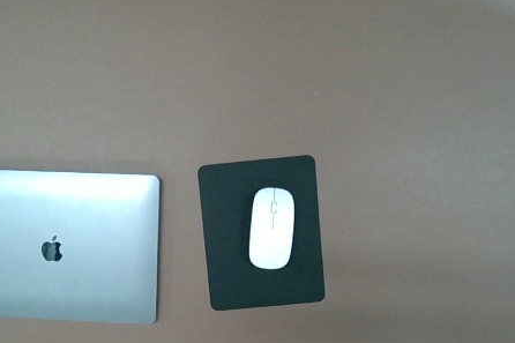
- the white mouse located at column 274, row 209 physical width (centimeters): 5.6
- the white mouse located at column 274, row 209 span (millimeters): 111
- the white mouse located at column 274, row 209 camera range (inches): 23.8
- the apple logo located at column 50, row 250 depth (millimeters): 635
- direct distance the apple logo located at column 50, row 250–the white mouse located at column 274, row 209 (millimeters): 320
